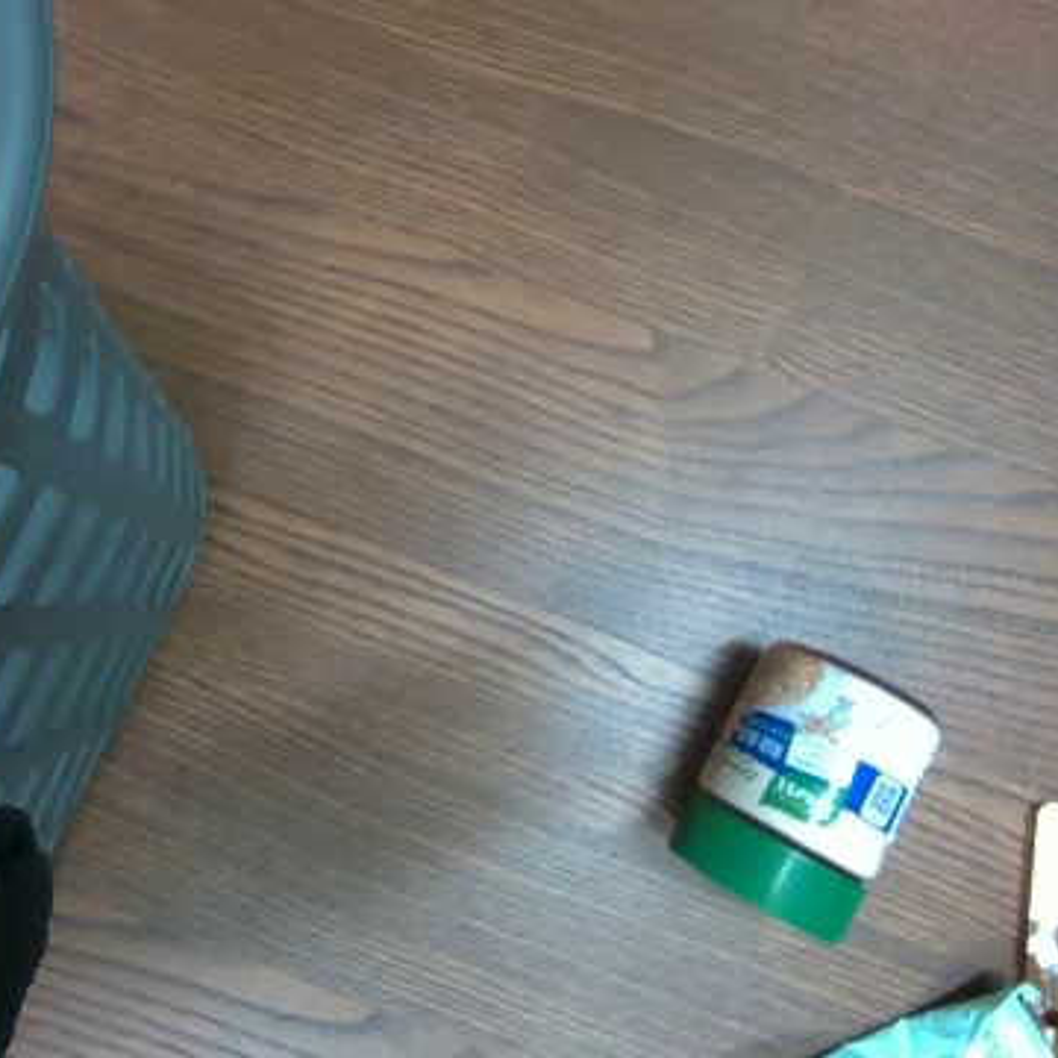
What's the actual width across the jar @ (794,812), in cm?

6.2 centimetres.

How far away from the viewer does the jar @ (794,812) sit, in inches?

12.1 inches.

